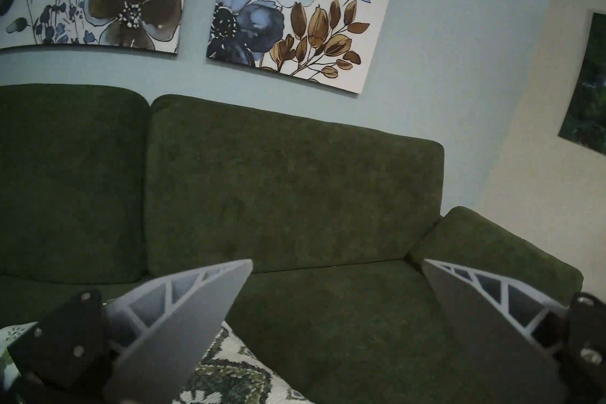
1. Am I right that the fabric at pixel [285, 192] is wider than 20cm?
Yes.
2. Compute the depth of the fabric at pixel [285, 192] in camera coordinates.
Estimated at 70.9cm.
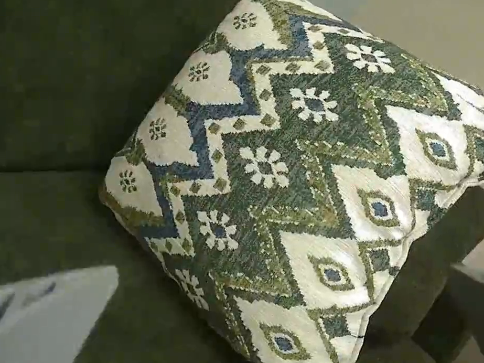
3. Am I right that the pillow is wider than 70cm?
No.
4. Compute the depth of the pillow in camera coordinates.
Estimated at 52.7cm.
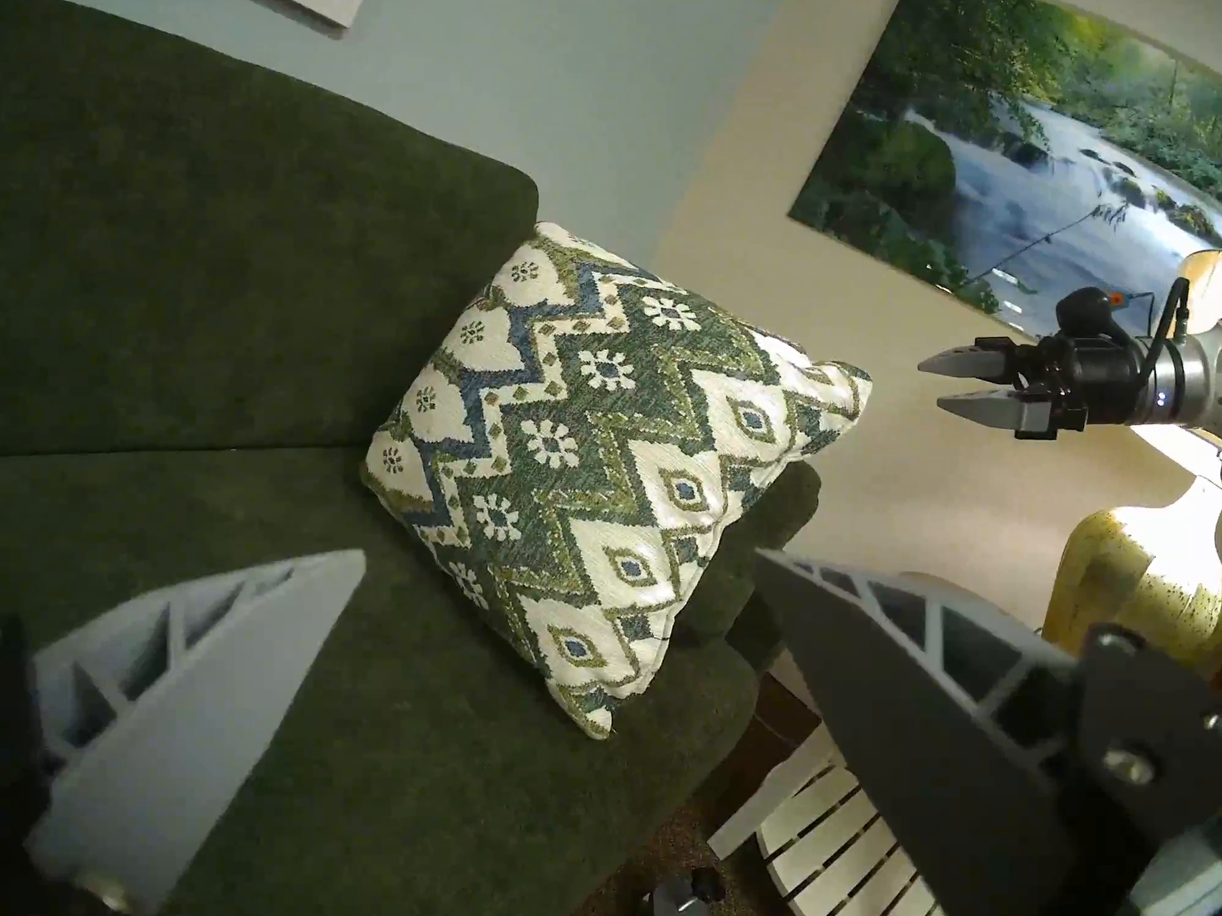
5. Compute the depth of the fabric at pixel [87, 229] in camera coordinates.
Estimated at 49.9cm.
